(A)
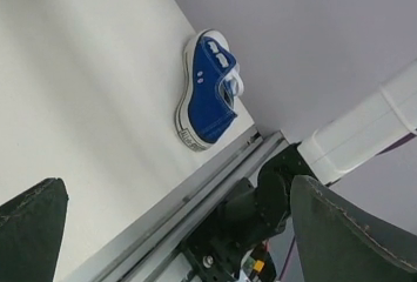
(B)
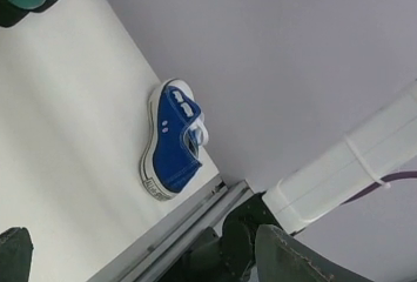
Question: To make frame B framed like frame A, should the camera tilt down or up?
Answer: down

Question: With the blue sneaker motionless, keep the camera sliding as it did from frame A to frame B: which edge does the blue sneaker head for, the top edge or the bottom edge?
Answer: the bottom edge

